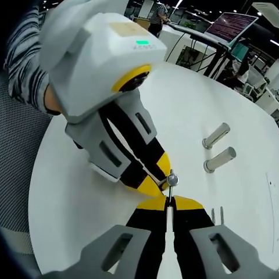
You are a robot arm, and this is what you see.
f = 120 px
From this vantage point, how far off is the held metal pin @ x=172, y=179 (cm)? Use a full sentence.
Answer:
The range from the camera to the held metal pin @ x=172, y=179 is 11.5cm.
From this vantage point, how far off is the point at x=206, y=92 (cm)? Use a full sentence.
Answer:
The range from the camera to the point at x=206, y=92 is 34.7cm.
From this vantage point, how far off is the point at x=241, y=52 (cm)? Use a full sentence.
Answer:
The range from the camera to the point at x=241, y=52 is 84.3cm.
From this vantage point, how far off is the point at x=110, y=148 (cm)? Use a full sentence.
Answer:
The range from the camera to the point at x=110, y=148 is 10.4cm.
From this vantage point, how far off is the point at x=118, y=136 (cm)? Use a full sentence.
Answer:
The range from the camera to the point at x=118, y=136 is 20.3cm.
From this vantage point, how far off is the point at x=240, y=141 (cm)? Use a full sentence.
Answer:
The range from the camera to the point at x=240, y=141 is 25.7cm.
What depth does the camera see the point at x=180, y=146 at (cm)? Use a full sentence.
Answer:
The point at x=180, y=146 lies at roughly 21.2cm from the camera.
